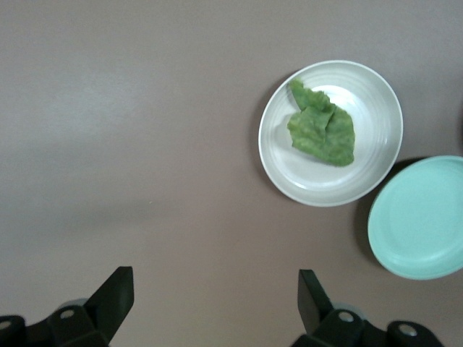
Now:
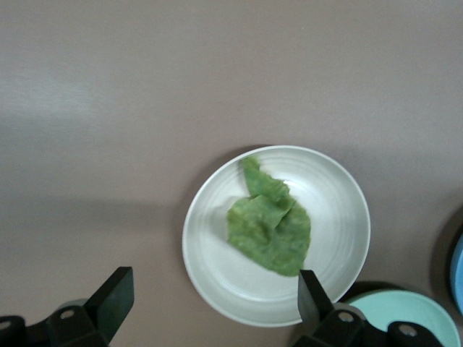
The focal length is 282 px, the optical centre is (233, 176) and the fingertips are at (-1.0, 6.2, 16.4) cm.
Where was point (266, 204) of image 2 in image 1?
[314, 112]
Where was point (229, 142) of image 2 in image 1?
[275, 73]
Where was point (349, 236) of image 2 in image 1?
[386, 124]
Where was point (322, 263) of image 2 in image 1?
[368, 151]
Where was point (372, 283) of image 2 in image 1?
[412, 159]
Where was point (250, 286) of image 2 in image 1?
[315, 179]
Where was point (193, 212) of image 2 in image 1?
[262, 132]
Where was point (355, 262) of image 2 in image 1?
[394, 142]
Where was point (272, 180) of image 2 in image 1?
[315, 92]
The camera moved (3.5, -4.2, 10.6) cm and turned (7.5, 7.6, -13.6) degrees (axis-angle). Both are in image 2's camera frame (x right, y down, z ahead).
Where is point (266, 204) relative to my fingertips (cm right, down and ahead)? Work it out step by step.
Match in image 1: (314, 112)
Lens distortion: small
With the camera's turn undone = (314, 112) rotated by (-7.5, -7.6, 13.6) degrees = (282, 166)
Shift in y = 166 - 204 = -38 px
Pixels from centre = 166 - 176 = -10 px
Depth = (focal length × move down - pixels from centre × move ahead) / shift = (282 × (-4.2) - (-10) × 10.6) / (-38) = (-1184.4 - (-106)) / (-38) = -1078.4 / (-38) = 28.4 cm
Right of the camera = (x - centre x) × depth / focal length = (266 - 233) × 28.4 / 282 = 3.3 cm
Down from the camera = (y - centre y) × depth / focal length = (204 - 176) × 28.4 / 282 = 2.8 cm
Offset = (right, down, depth) - fingertips = (3.3, 2.8, 28.4) - (-1.0, 6.2, 16.4) = (4.3, -3.4, 12.0) cm
If I closed now, would that point be between the fingertips? no
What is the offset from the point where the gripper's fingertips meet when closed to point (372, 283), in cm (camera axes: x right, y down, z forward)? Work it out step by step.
Match in image 1: (412, 159)
Lens distortion: small
With the camera's turn undone = (412, 159) rotated by (-7.5, -7.6, 13.6) degrees = (360, 231)
Shift in y = 231 - 283 = -52 px
Pixels from centre = 231 - 176 = 55 px
Depth = (focal length × move down - pixels from centre × move ahead) / shift = (282 × (-4.2) - 55 × 10.6) / (-52) = (-1184.4 - 583) / (-52) = -1767.4 / (-52) = 34.0 cm
Right of the camera ≈ 16.9 cm
Down from the camera ≈ 13.1 cm
Offset = (right, down, depth) - fingertips = (16.9, 13.1, 34.0) - (-1.0, 6.2, 16.4) = (17.9, 6.9, 17.6) cm
If I closed now, would that point be between the fingertips? no
